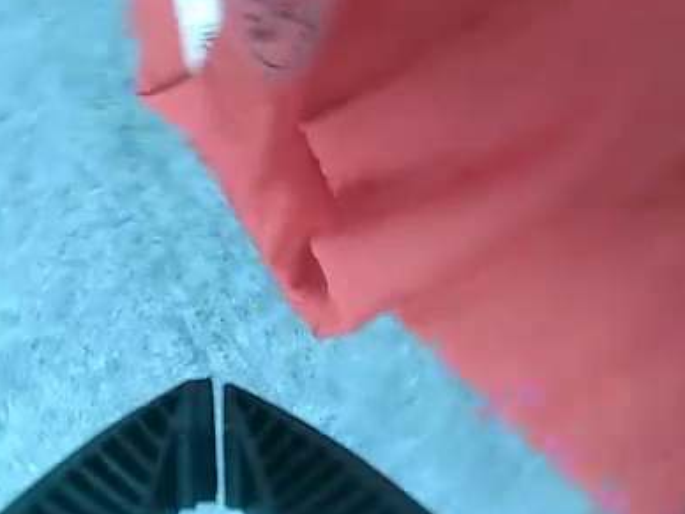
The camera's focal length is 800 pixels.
<question>Please verify whether the lens is less than 40cm from the spot at pixel column 366, row 453. (Y/N)</question>
<answer>Y</answer>
<question>Give me the depth of the spot at pixel column 456, row 435.</question>
<answer>23.5cm</answer>
<question>As seen in the photo, which lies farther from the camera: the spot at pixel column 436, row 405 or the spot at pixel column 90, row 486?</question>
<answer>The spot at pixel column 436, row 405</answer>
<question>is the spot at pixel column 618, row 366 more distant from the lens than the spot at pixel column 32, row 442
(Y/N)</question>
<answer>N</answer>
<question>what depth is the spot at pixel column 60, row 149 at</question>
<answer>24.9cm</answer>
